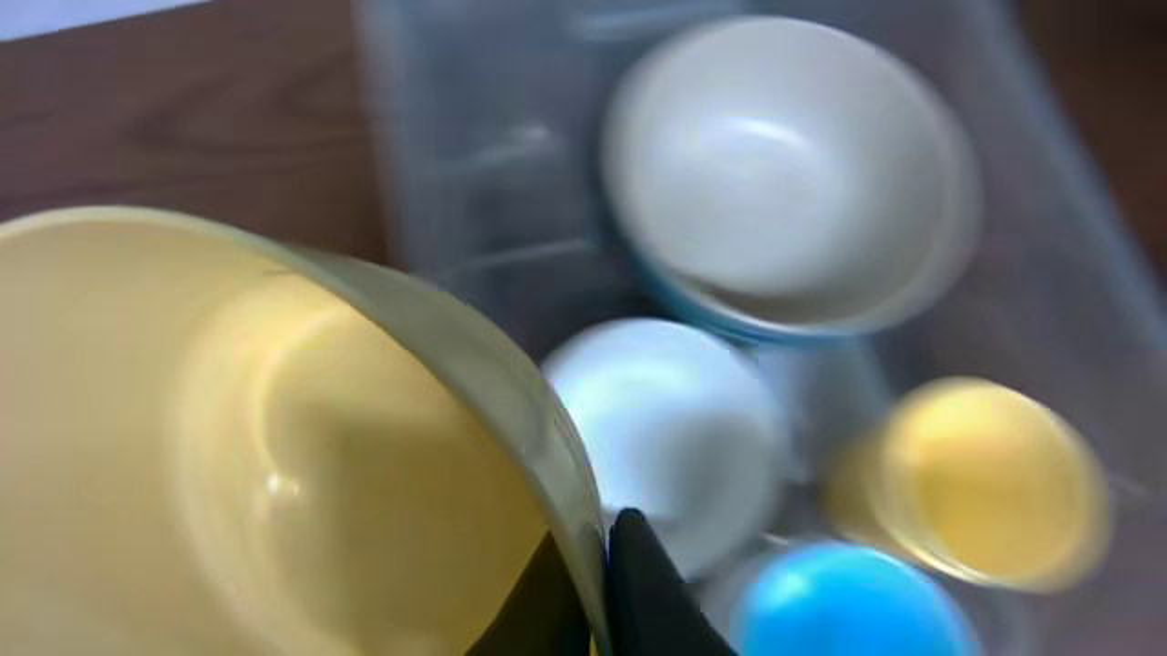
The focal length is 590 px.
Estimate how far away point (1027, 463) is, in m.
0.246
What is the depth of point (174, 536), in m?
0.136
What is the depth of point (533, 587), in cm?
6.7
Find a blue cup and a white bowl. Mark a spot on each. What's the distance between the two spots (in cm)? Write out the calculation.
Blue cup: at (841, 600), depth ≈ 22.2 cm
White bowl: at (666, 398), depth ≈ 30.3 cm
Difference across the image ≈ 8.7 cm
Depth difference = 30.3 − 22.2 = 8.1 cm
Total distance = √(difference across the image² + depth difference²) = √(8.7² + 8.1²) = 11.9 cm
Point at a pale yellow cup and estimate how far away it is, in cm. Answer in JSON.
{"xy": [970, 489], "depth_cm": 27.5}
